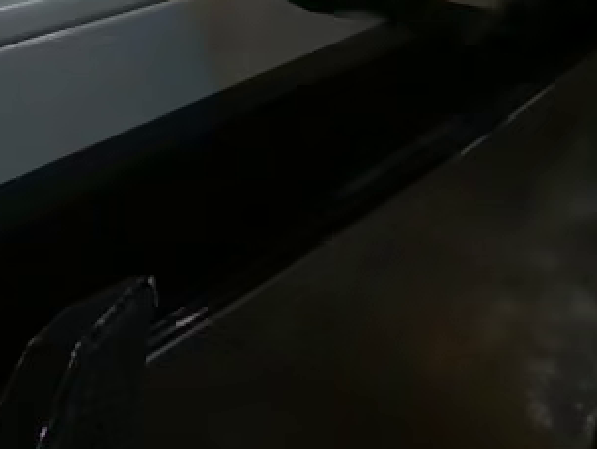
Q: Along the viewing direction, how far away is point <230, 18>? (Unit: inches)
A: approximately 10.3 inches
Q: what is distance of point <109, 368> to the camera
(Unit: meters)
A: approximately 0.090 meters
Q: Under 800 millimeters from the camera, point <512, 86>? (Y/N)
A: Y
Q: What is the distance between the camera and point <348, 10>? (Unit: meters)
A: approximately 0.230 meters
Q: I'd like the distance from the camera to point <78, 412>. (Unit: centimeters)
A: approximately 8.1 centimeters
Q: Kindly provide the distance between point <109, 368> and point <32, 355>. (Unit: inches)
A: approximately 0.3 inches
